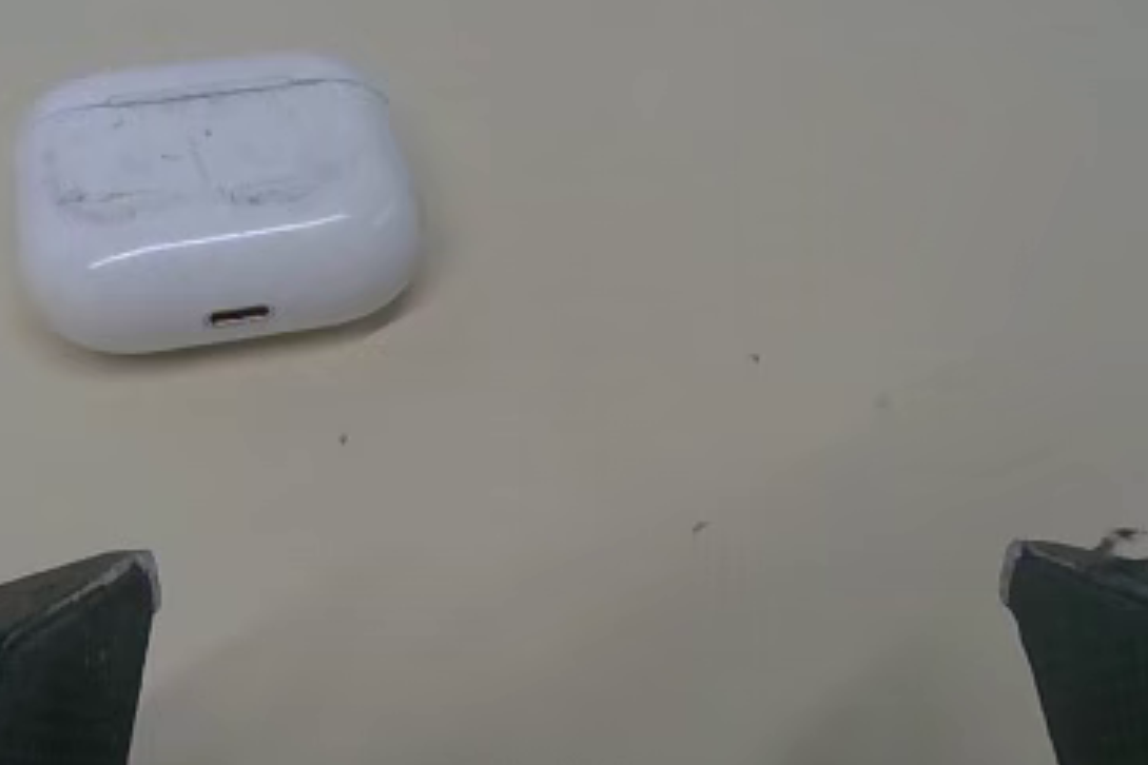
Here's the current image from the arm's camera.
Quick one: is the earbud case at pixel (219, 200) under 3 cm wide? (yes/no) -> no
